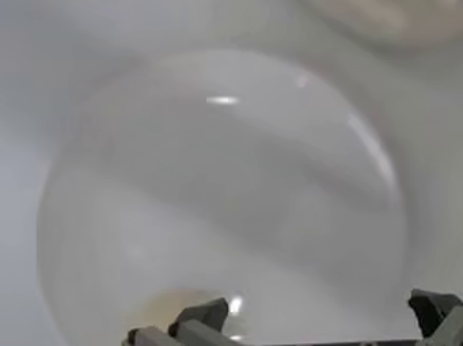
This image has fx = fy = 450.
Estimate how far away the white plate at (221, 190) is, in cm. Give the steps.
Actual size ≈ 31.7 cm
Edge pixels: (39, 243), (394, 172)
Apparent size = √((394 - 39)² + (243 - 172)²) = 362 px
Distance from the camera = focal length × actual size / apparent size = 450 × 31.7 / 362 = 39.4 cm
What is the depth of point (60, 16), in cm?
37.5
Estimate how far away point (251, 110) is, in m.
0.402
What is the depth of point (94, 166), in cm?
37.5
